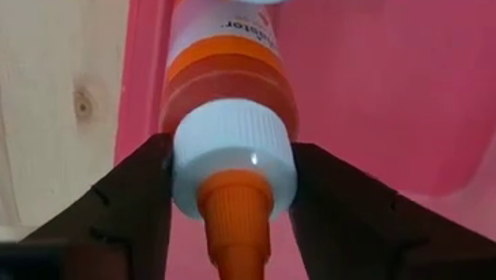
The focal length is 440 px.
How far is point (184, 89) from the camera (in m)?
0.104
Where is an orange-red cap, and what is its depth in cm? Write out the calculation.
Pixel: (235, 196)
Edges: (209, 250), (269, 236)
Size in the image = √((269 − 209)² + (250 − 236)²) = 62 px
True size ≈ 1.1 cm
Distance = focal length × true size ÷ size in the image = 440 × 1.1 ÷ 62 = 7.8 cm
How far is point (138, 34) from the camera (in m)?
0.185
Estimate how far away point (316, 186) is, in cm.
8.4
